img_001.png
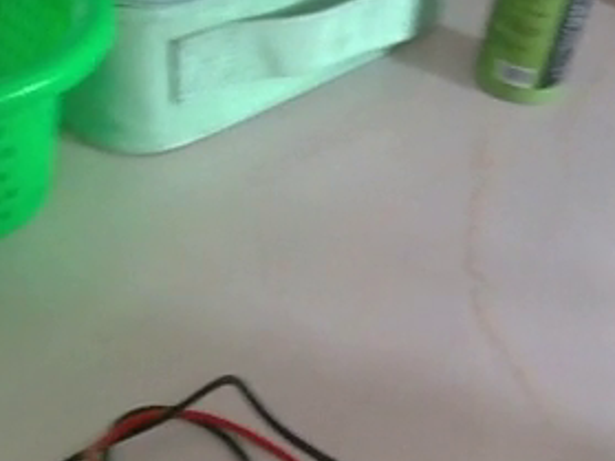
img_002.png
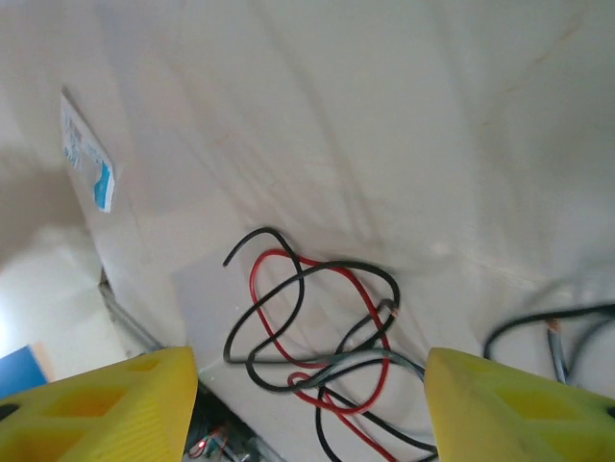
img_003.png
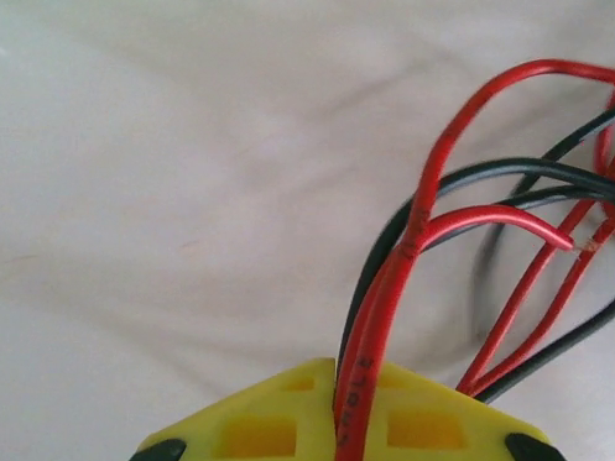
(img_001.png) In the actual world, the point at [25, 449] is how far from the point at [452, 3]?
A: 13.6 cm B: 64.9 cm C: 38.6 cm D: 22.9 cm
C
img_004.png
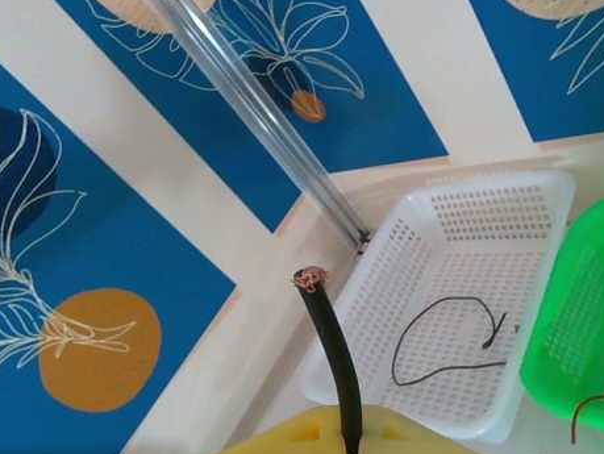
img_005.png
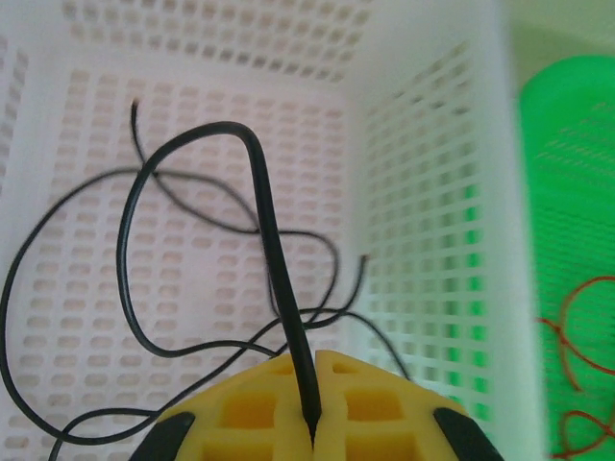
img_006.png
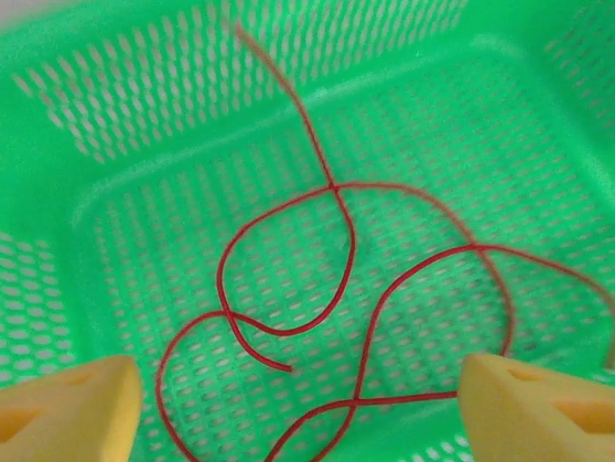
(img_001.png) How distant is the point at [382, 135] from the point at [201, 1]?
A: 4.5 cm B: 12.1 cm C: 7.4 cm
B
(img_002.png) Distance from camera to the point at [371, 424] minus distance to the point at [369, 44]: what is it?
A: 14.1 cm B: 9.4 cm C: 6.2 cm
B
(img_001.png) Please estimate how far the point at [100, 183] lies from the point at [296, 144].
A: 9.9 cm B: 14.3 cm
A
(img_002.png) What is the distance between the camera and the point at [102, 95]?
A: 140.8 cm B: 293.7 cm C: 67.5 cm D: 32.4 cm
D
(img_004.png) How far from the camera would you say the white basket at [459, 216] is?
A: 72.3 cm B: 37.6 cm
A
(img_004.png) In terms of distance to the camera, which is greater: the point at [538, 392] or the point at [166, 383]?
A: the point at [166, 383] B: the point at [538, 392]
A
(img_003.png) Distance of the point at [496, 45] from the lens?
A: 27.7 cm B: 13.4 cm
B
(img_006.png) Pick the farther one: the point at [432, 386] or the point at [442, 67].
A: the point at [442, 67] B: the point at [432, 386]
A
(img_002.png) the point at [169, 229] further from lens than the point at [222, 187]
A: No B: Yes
B
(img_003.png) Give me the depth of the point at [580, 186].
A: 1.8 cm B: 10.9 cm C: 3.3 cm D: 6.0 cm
B
